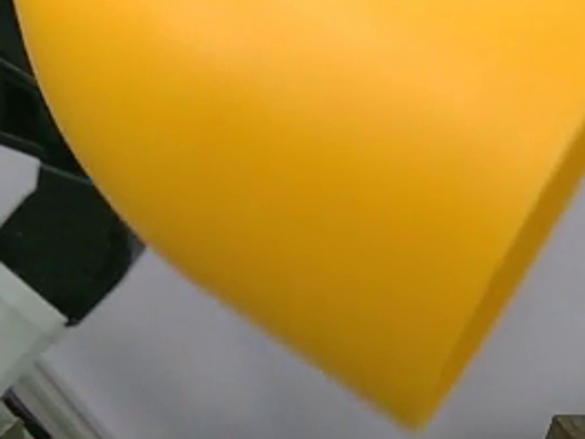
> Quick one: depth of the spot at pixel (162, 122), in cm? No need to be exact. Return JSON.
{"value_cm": 14}
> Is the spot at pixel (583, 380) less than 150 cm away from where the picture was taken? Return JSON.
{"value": true}
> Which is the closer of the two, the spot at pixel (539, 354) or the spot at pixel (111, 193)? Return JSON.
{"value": "spot at pixel (111, 193)"}
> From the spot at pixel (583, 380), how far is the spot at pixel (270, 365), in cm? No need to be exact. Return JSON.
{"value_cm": 28}
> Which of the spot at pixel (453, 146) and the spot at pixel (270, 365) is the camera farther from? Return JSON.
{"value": "spot at pixel (270, 365)"}
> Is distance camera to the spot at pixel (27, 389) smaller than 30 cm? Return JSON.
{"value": false}
